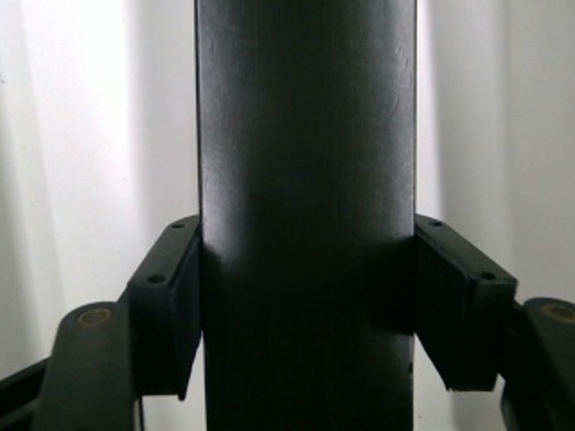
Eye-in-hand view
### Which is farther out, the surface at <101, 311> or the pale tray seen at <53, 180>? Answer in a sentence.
Checking the surface at <101, 311> against the pale tray seen at <53, 180>, the farther from the camera turns out to be the pale tray seen at <53, 180>.

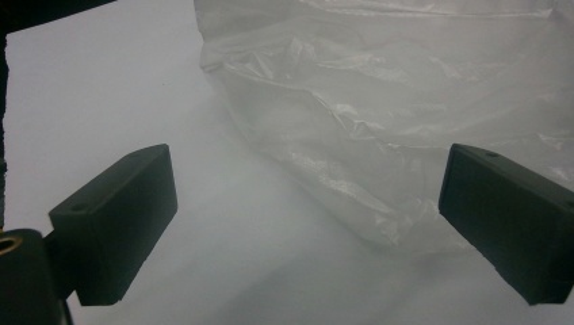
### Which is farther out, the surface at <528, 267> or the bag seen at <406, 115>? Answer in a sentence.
Checking the surface at <528, 267> against the bag seen at <406, 115>, the farther from the camera turns out to be the bag seen at <406, 115>.

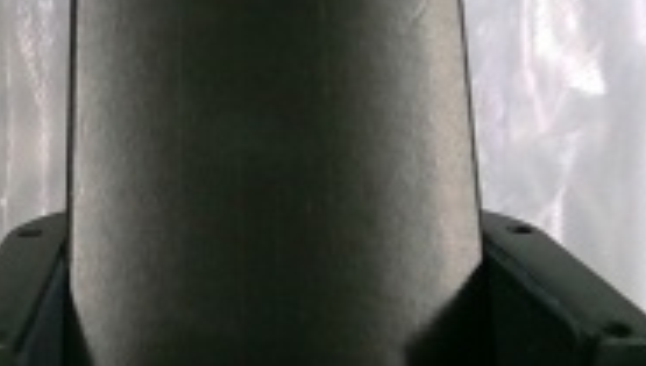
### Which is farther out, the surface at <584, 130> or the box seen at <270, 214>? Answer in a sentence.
Checking the surface at <584, 130> against the box seen at <270, 214>, the farther from the camera turns out to be the surface at <584, 130>.

